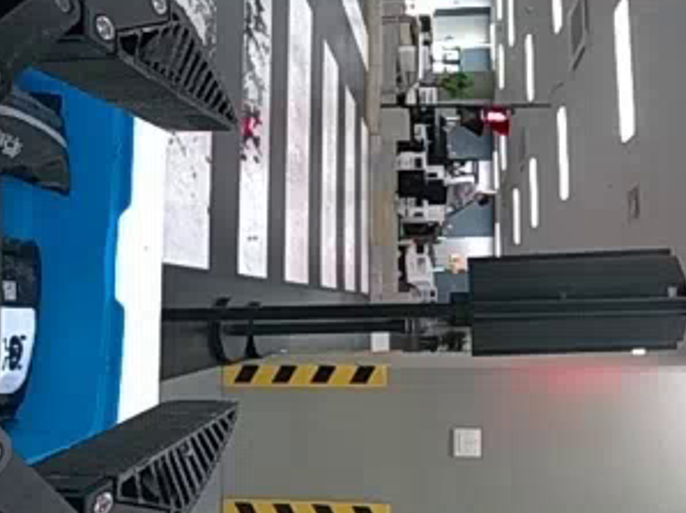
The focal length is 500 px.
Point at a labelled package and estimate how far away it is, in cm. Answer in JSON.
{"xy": [19, 323], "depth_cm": 36.4}
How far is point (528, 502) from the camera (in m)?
2.289
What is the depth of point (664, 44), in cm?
360.5
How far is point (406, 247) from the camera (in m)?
7.830
